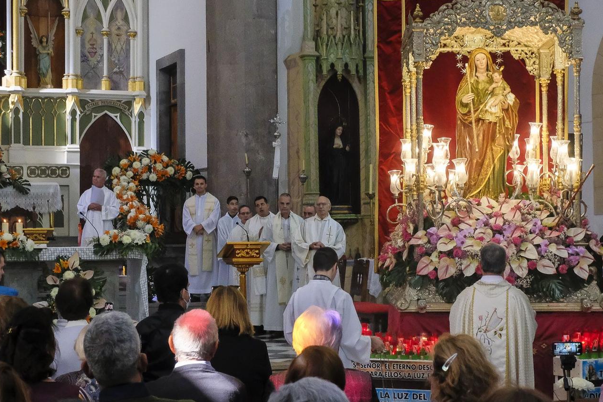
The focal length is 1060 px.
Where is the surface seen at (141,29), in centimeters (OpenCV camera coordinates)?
(-282, -302, 1857)

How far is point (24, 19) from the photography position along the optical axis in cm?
1838

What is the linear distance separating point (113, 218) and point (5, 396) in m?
11.5

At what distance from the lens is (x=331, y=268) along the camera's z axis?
6.25 meters

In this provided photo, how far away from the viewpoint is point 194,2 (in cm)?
1626

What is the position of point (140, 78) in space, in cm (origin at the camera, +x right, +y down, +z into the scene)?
(-284, -217, 1858)

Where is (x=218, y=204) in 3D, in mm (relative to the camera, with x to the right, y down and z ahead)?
(-1106, 41, 14000)

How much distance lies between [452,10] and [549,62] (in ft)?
4.71

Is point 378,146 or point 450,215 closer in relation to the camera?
point 450,215

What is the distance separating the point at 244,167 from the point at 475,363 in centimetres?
1033

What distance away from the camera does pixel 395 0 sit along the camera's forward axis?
42.7 ft

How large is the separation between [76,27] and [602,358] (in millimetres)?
13129

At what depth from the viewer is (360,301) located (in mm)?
12527

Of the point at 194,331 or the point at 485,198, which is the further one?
the point at 485,198

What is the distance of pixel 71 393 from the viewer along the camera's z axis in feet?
11.7

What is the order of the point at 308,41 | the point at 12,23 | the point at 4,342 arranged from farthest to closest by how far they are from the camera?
the point at 12,23
the point at 308,41
the point at 4,342

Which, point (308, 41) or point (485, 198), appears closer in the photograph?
point (485, 198)

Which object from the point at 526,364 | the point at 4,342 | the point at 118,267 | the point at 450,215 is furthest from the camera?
the point at 118,267

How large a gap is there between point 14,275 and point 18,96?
7.99m

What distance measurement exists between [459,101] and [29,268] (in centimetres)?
483

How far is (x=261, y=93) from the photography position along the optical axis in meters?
14.0

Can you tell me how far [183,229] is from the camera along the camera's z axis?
15523 millimetres

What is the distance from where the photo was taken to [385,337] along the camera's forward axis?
909 cm
